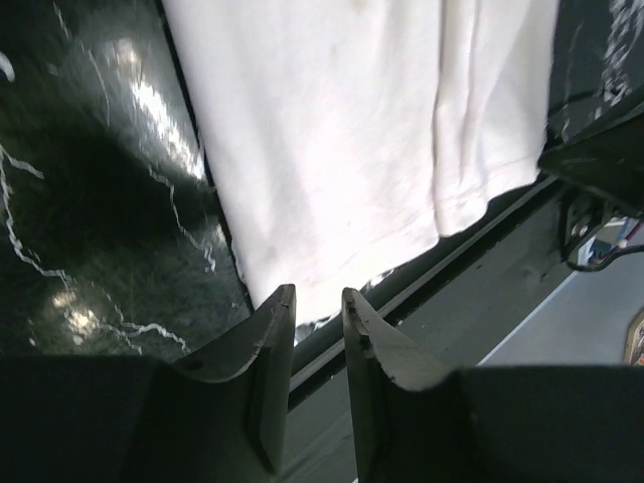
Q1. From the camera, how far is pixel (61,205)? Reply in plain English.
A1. The camera is 5.6 inches from pixel (61,205).

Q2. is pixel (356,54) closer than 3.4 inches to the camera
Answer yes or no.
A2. No

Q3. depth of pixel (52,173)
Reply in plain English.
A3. I'd say 5.4 inches.

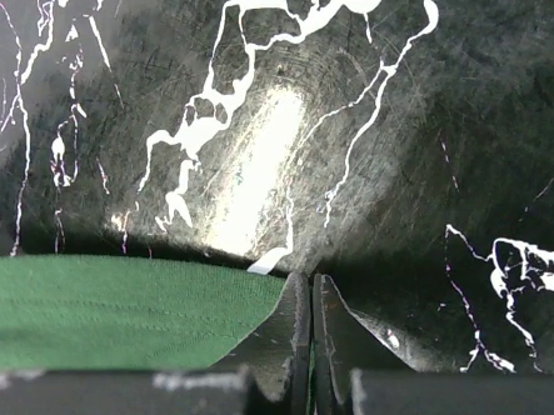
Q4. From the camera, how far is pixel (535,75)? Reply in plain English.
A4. The camera is 4.5 inches from pixel (535,75).

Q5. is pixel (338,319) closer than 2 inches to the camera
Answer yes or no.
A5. No

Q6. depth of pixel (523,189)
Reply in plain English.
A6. I'd say 4.7 inches.

